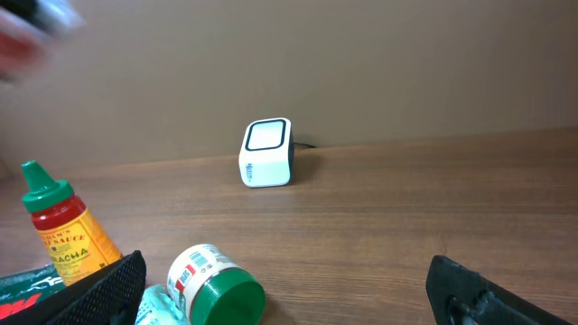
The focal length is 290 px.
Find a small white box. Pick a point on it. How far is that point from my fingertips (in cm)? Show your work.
Where the fingertips would meet: at (285, 269), depth: about 9.5 cm
Small white box: at (265, 156), depth: about 50.0 cm
Forward = object depth - fingertip depth = 50.0 - 9.5 = 40.5 cm
Right of the fingertips: about -3.5 cm
Down from the fingertips: about -4.3 cm
Distance = sqrt(forward^2 + right^2 + down^2) = sqrt(40.5^2 + (-3.5)^2 + (-4.3)^2) = 40.9 cm
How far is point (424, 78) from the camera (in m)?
0.53
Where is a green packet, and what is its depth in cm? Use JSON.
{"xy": [27, 287], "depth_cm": 36.1}
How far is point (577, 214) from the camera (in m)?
0.33
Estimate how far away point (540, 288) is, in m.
0.26
